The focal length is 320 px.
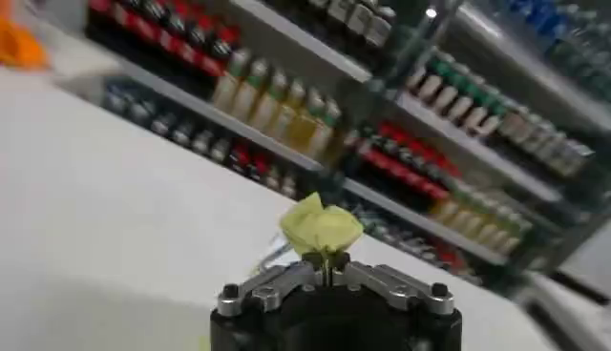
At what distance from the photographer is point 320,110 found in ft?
3.694

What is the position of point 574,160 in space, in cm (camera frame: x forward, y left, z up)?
(128.5, -110.2, 7.8)

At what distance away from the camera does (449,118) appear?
3.913 feet

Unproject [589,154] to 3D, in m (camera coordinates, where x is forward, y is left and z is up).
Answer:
(1.292, -1.170, 0.102)

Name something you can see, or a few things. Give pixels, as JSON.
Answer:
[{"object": "T-shirt", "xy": [322, 228]}]

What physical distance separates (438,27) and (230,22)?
0.748 metres

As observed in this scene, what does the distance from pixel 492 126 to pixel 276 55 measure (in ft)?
2.944

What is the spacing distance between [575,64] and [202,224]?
1474 millimetres

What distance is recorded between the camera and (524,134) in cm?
123.3

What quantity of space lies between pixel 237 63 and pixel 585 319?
4.940 feet

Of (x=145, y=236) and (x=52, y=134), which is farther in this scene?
(x=52, y=134)

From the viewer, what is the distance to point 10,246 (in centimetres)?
27.5

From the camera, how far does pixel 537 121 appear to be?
4.023ft

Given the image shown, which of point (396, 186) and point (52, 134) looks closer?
point (52, 134)

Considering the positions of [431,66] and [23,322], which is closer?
[23,322]

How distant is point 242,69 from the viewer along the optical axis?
1.043 meters

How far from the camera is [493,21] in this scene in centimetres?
109.9

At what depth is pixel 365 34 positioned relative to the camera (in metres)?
1.062
